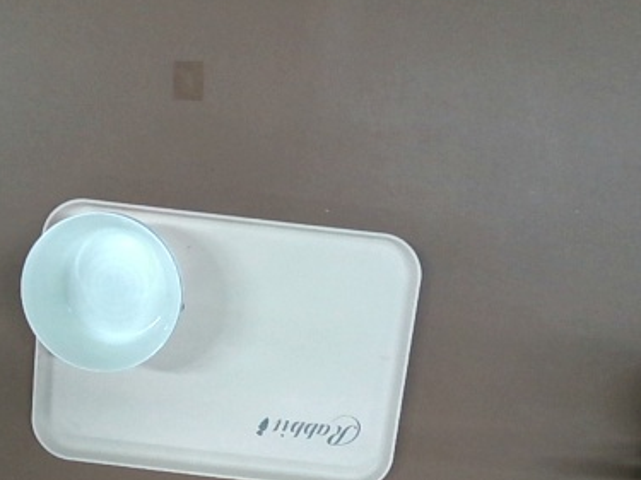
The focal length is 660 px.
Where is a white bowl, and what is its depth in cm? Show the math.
Pixel: (101, 292)
Edge pixels: (21, 292), (182, 292)
Apparent size = 182 - 21 = 161 px
True size ≈ 11.6 cm
Distance = focal length × true size / apparent size = 660 × 11.6 / 161 = 47.6 cm
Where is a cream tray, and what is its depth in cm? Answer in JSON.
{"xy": [310, 352], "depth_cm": 54.9}
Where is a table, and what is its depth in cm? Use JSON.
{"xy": [532, 79], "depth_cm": 51.2}
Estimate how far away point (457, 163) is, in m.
0.523
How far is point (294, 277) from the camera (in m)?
0.539
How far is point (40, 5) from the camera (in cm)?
50.9
